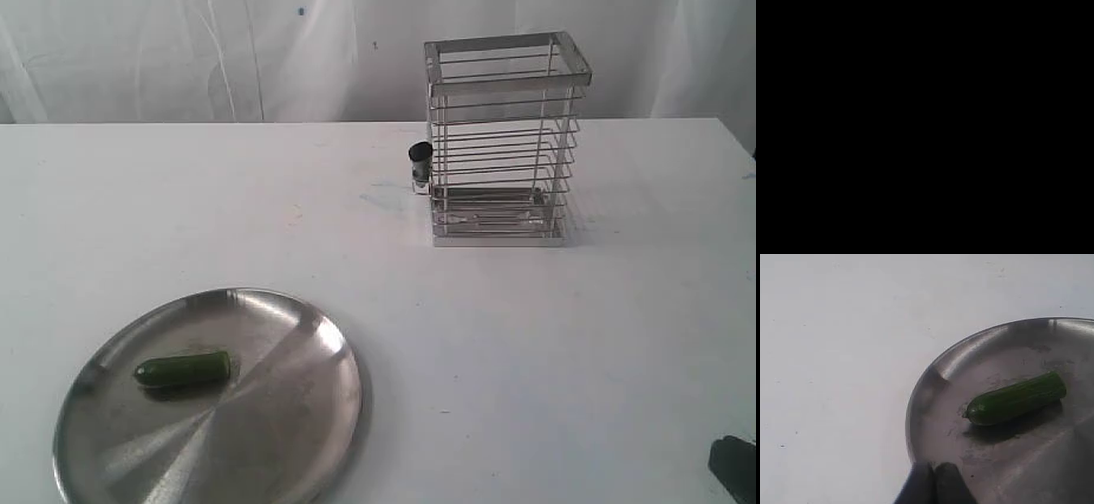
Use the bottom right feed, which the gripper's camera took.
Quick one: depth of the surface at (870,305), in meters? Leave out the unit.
0.474
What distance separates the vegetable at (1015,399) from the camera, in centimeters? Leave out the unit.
30.5
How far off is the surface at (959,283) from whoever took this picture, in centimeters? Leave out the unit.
50.1
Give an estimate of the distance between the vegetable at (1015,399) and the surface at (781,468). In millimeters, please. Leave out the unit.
184
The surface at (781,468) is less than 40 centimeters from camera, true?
yep
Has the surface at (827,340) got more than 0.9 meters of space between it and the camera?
nope
